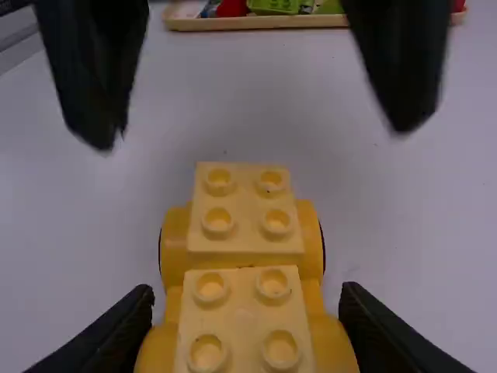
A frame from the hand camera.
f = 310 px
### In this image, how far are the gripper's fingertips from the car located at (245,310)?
0.019 m

